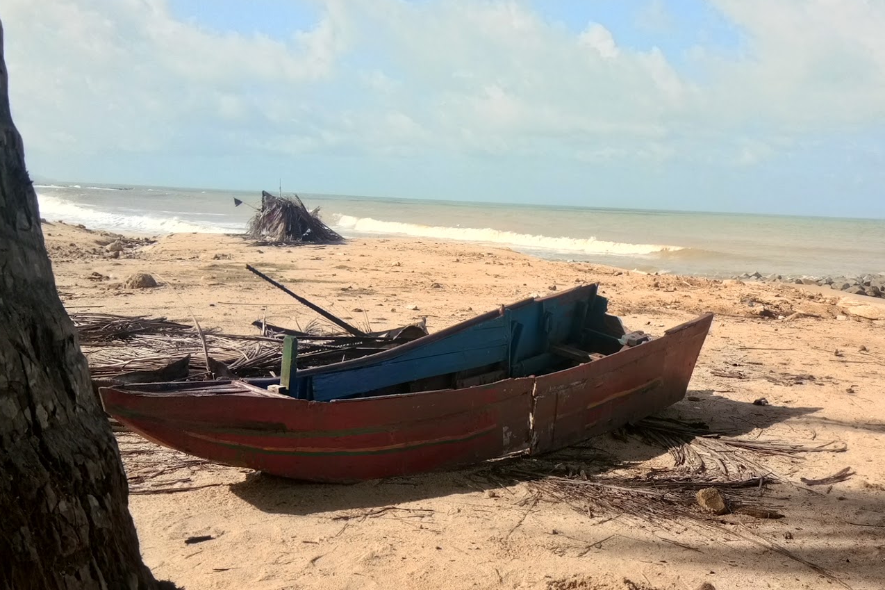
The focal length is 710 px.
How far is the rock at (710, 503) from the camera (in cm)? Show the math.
Edges: (696, 501), (727, 501)
Physical size ≈ 17.8 cm
Size in the image = 727 − 696 = 31 px
Distance = focal length × physical size / size in the image = 710 × 17.8 / 31 = 407.7 cm
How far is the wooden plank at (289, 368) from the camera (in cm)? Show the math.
Edges: (290, 335), (287, 394)
Physical size ≈ 33.8 cm
Size in the image = √((290 − 287)² + (394 − 335)²) = 59 px
Distance = focal length × physical size / size in the image = 710 × 33.8 / 59 = 406.7 cm
